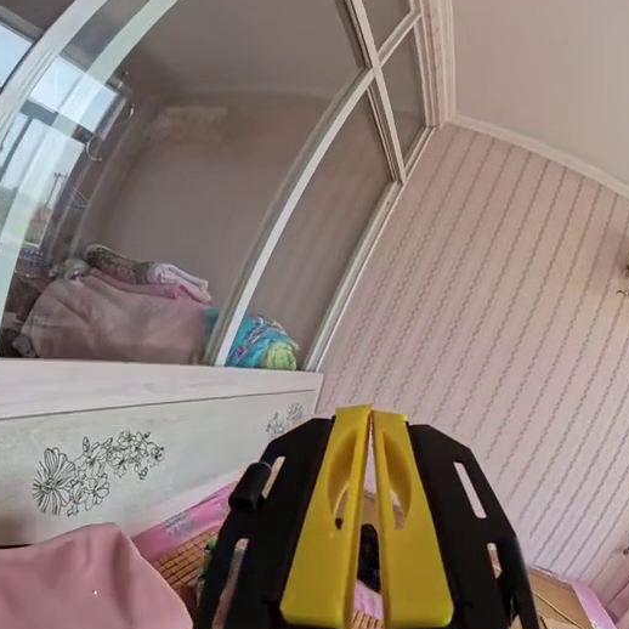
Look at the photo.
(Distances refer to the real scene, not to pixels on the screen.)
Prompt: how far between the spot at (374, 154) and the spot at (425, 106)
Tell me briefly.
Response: Best guess: 0.60 meters.

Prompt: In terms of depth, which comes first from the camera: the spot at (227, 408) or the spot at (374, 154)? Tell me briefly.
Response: The spot at (227, 408) is nearer.

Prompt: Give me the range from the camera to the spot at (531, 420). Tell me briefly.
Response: 1.72 meters.

